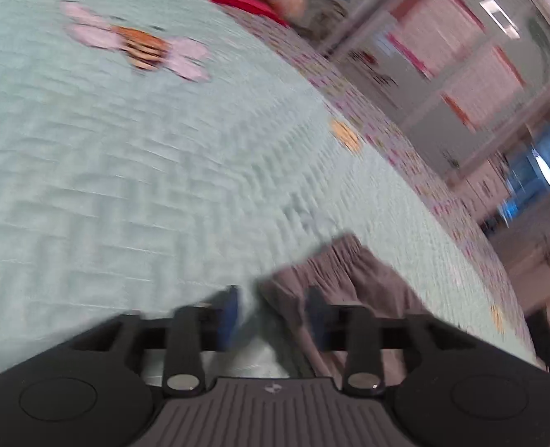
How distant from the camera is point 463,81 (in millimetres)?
1732

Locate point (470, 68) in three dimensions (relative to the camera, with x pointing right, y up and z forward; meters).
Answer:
(1.403, 1.095, 1.662)

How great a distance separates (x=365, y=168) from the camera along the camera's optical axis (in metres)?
0.506

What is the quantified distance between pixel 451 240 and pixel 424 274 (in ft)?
1.125

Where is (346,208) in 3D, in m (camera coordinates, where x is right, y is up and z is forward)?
(0.082, 0.017, 0.348)

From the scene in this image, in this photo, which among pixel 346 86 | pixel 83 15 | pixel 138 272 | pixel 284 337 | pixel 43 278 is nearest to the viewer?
pixel 43 278

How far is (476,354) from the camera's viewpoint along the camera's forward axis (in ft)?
0.203

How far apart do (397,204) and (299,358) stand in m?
0.408

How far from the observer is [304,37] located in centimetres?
194.6

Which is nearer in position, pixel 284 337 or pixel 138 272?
pixel 138 272

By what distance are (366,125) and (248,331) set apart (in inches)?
30.15

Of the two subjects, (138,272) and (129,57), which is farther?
(129,57)

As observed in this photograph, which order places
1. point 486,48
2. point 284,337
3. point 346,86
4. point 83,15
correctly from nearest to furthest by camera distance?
point 284,337, point 83,15, point 346,86, point 486,48

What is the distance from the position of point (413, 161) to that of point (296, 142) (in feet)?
2.613

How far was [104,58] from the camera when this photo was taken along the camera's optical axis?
8.23 inches

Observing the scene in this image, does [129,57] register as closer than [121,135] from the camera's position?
No

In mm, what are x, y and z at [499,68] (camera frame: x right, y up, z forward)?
(1641, 1114, 1577)

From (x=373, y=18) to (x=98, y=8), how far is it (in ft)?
6.853

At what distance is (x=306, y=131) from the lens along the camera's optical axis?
414 millimetres

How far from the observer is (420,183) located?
0.830m

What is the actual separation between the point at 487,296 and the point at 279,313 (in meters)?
0.762

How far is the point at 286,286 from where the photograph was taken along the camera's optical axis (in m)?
0.185

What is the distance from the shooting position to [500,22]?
1.393 m
